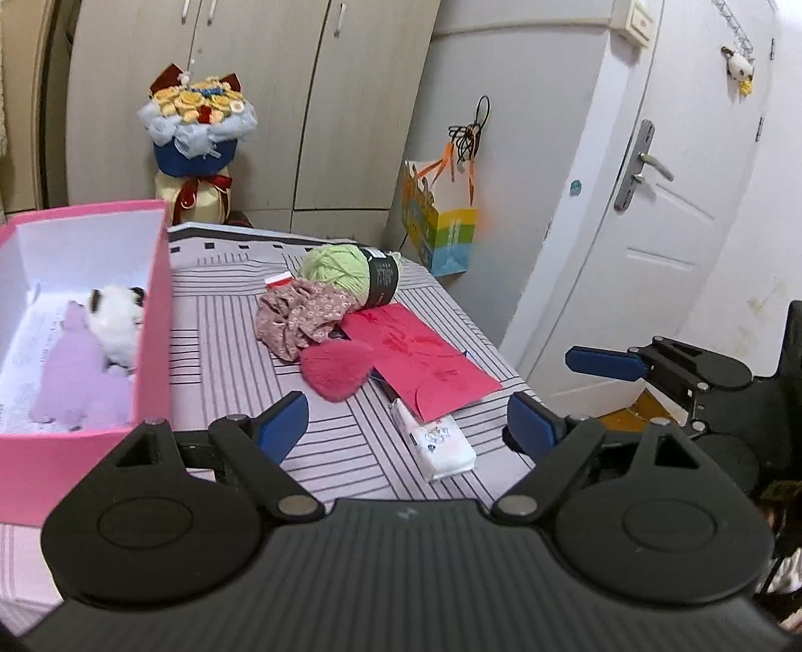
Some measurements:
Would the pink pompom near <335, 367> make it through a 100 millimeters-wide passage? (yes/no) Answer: Yes.
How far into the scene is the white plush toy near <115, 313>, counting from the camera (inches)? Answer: 9.4 inches.
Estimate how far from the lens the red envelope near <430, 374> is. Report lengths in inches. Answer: 13.4 inches.
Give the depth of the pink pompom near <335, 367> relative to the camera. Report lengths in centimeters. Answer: 32.3 centimeters.
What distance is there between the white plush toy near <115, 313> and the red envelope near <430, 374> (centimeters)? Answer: 28.4 centimeters.
